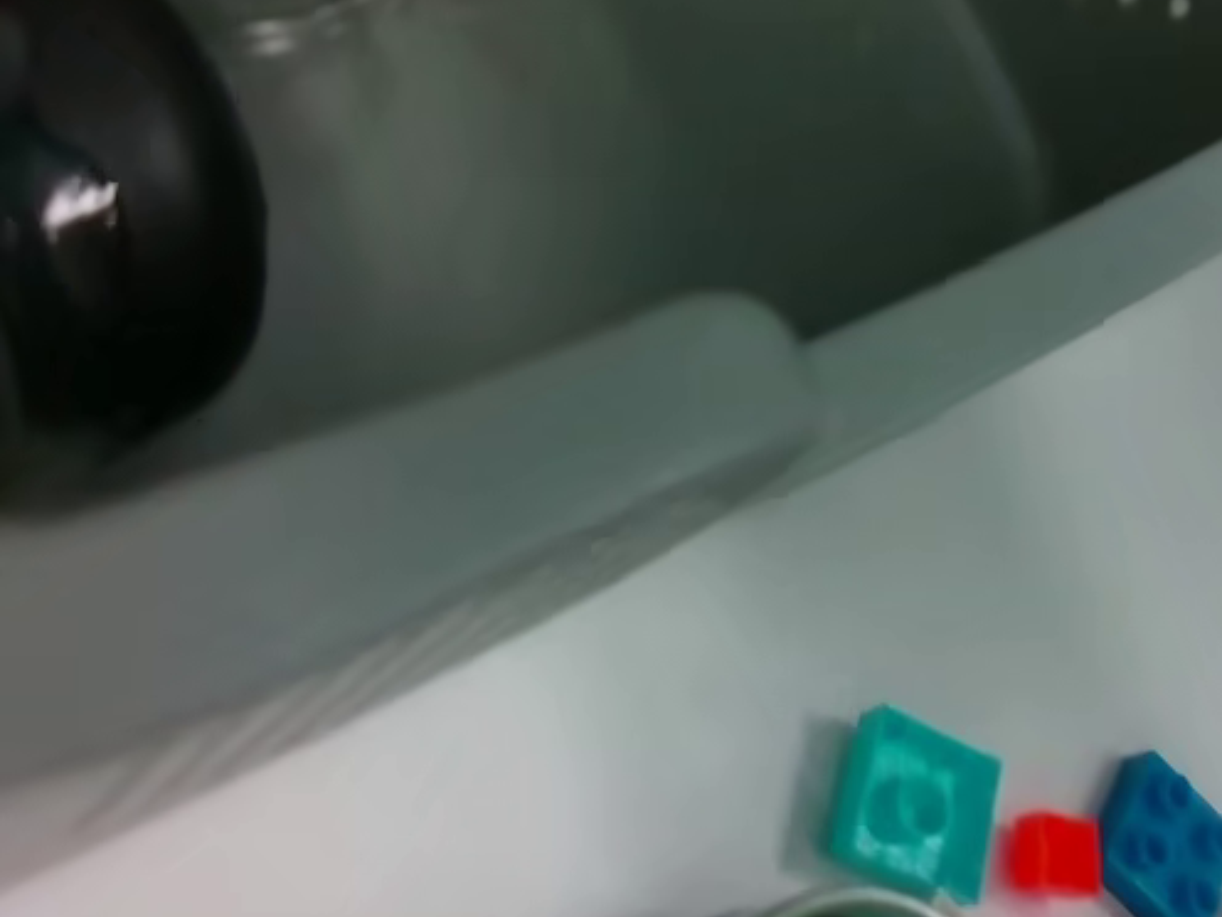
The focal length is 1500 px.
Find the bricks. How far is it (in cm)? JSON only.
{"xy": [912, 797], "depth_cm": 30.1}
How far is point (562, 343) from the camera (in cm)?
30.0
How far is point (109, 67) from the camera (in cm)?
19.5
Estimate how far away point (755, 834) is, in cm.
29.3
